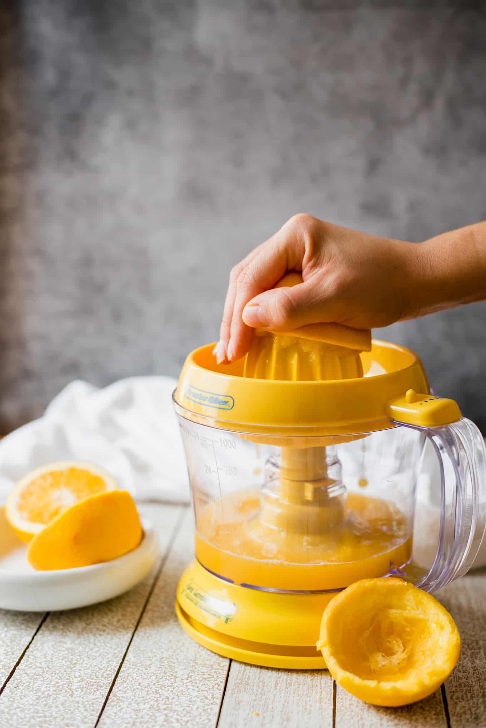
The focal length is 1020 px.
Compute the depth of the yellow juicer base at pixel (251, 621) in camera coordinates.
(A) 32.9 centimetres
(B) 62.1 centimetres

(B)

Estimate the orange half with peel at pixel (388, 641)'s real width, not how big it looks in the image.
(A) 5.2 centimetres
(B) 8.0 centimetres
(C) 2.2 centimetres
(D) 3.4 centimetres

(B)

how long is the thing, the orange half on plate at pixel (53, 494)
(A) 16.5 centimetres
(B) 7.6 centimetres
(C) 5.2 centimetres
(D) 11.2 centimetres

(B)

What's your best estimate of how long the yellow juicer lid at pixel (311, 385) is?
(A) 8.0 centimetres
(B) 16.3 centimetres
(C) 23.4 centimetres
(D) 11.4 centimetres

(B)

